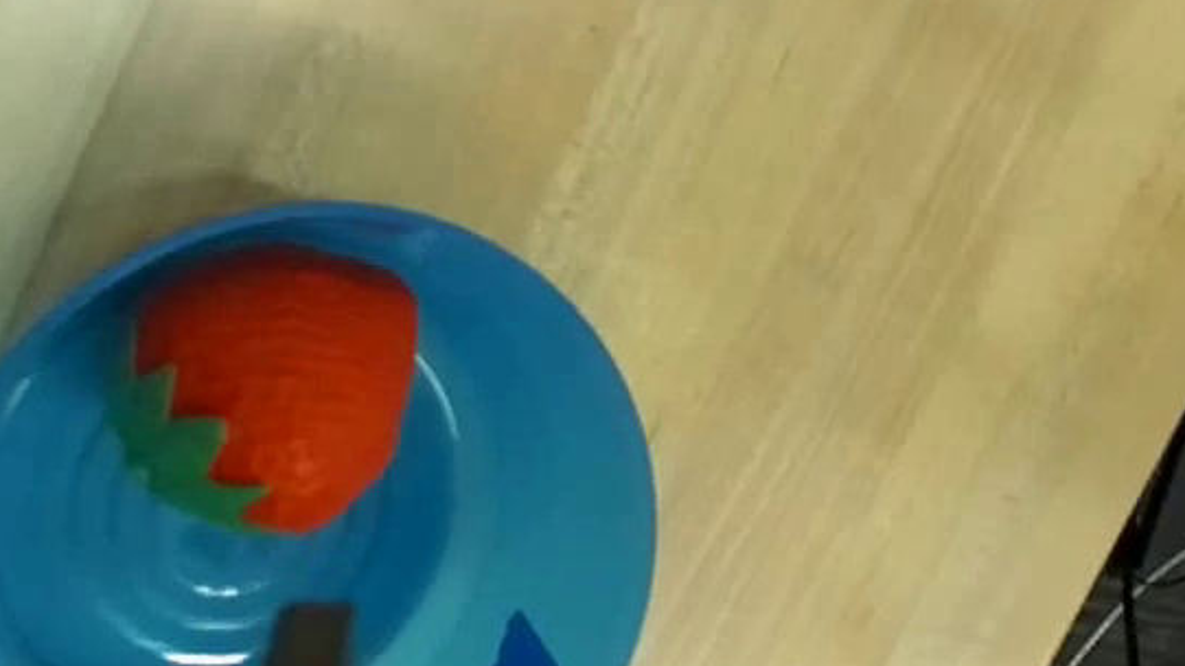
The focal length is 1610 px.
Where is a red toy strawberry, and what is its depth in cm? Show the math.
Pixel: (309, 369)
Edges: (227, 525), (301, 245)
Apparent size = sqrt((301 - 227)^2 + (525 - 245)^2) = 290 px
Actual size ≈ 4.5 cm
Depth = focal length * actual size / apparent size = 1610 * 4.5 / 290 = 25.0 cm
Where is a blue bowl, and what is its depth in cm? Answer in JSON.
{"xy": [528, 432], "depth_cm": 28.7}
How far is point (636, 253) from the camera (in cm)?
31.3
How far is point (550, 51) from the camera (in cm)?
29.3
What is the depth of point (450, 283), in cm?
26.3
